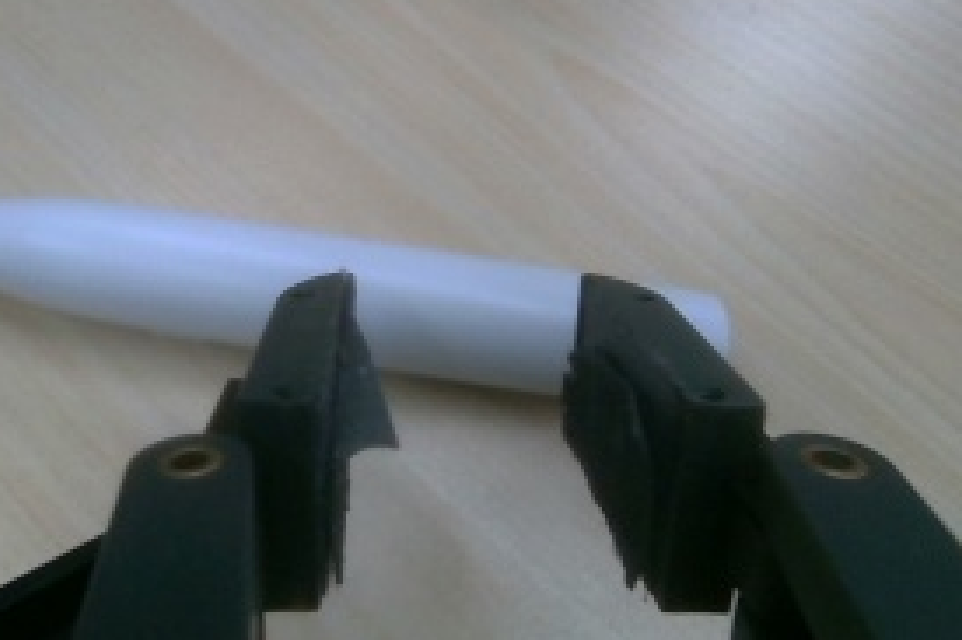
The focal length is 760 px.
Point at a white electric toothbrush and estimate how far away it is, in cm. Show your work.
Location: (180, 271)
Opposite edges: (101, 318), (119, 204)
Span in pixels = sqrt((119 - 101)^2 + (318 - 204)^2) = 115 px
Actual span ≈ 2.3 cm
Distance = focal length * actual span / span in pixels = 760 * 2.3 / 115 = 15.2 cm
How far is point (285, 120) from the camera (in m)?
0.193
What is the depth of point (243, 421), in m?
0.073
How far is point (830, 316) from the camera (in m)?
0.182
